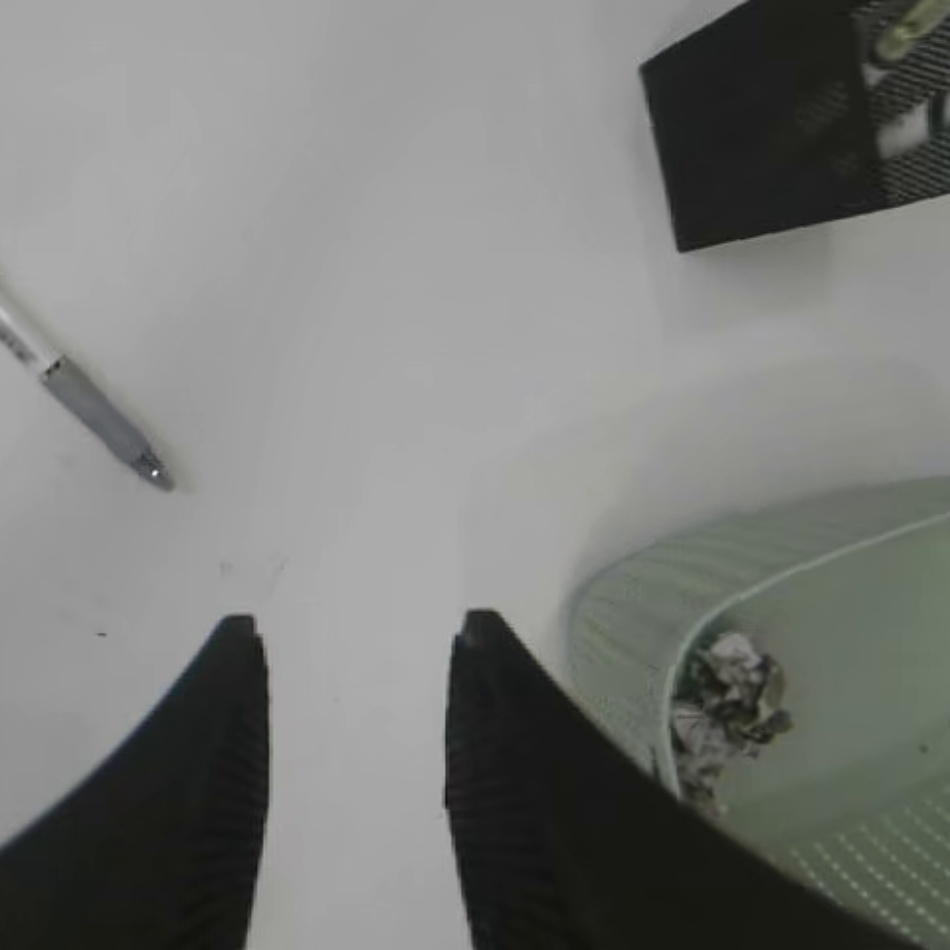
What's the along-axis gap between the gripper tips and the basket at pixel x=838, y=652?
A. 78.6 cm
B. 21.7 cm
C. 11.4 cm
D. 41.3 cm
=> B
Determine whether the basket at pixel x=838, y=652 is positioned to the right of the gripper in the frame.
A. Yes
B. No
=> A
